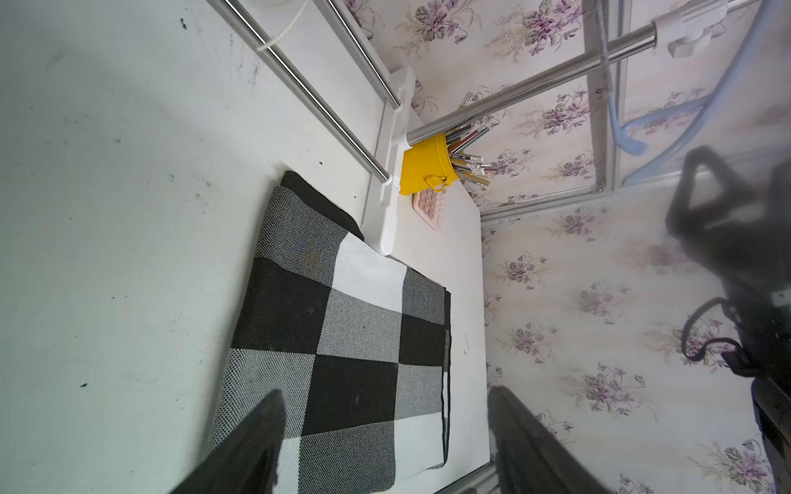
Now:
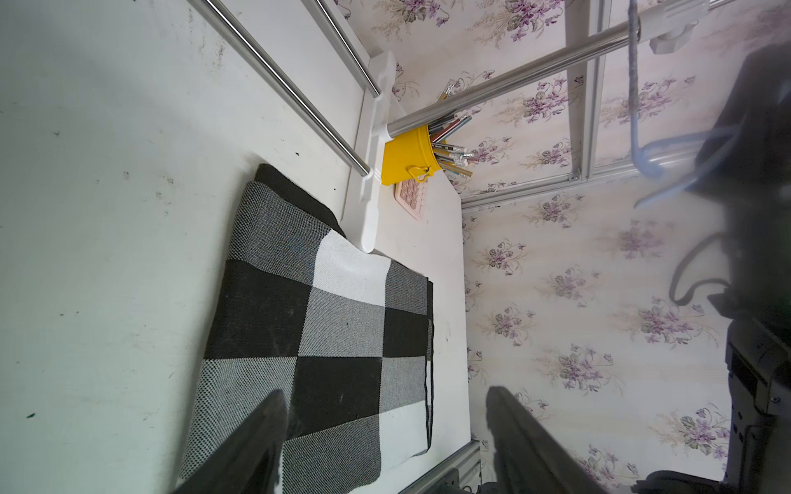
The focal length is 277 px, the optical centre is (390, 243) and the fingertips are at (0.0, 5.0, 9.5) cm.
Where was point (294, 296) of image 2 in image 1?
[314, 295]
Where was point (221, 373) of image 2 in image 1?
[246, 363]
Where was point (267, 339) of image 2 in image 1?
[288, 335]
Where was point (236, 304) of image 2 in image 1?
[261, 299]
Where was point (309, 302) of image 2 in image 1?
[328, 302]
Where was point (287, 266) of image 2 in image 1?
[309, 267]
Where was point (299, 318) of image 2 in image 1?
[319, 317]
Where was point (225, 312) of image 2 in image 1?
[251, 305]
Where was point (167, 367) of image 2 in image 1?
[198, 353]
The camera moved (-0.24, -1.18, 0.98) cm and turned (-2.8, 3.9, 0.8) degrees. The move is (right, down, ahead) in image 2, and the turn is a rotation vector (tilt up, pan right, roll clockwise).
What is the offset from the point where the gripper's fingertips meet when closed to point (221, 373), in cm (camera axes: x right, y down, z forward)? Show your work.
In image 1: (246, 363)
Lens distortion: small
With the camera's turn undone = (246, 363) rotated by (2.8, -3.9, -0.8) degrees = (226, 354)
Shift in y = 354 - 373 = -19 px
Pixels from centre = 354 - 243 = 111 px
Depth = (focal length · move down - pixels from centre · move ahead) / shift = (277 · (-1.18) - 111 · 0.98) / (-19) = (-326.86 - 108.78) / (-19) = -435.64 / (-19) = 22.9 cm
Right of the camera ≈ -14.0 cm
Down from the camera ≈ 10.1 cm
Offset = (right, down, depth) - fingertips = (-14.0, 10.1, 22.9) - (0.0, 5.0, 9.5) = (-14.0, 5.1, 13.4) cm
If I closed now, would that point be between the fingertips? no
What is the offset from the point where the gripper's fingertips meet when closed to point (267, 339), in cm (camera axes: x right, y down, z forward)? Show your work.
In image 1: (288, 335)
Lens distortion: small
With the camera's turn undone = (288, 335) rotated by (2.8, -3.9, -0.8) degrees = (269, 324)
Shift in y = 324 - 339 = -15 px
Pixels from centre = 324 - 243 = 81 px
Depth = (focal length · move down - pixels from centre · move ahead) / shift = (277 · (-1.18) - 81 · 0.98) / (-15) = (-326.86 - 79.38) / (-15) = -406.24 / (-15) = 27.1 cm
Right of the camera ≈ -12.1 cm
Down from the camera ≈ 8.8 cm
Offset = (right, down, depth) - fingertips = (-12.1, 8.8, 27.1) - (0.0, 5.0, 9.5) = (-12.1, 3.8, 17.6) cm
If I closed now, would that point be between the fingertips? no
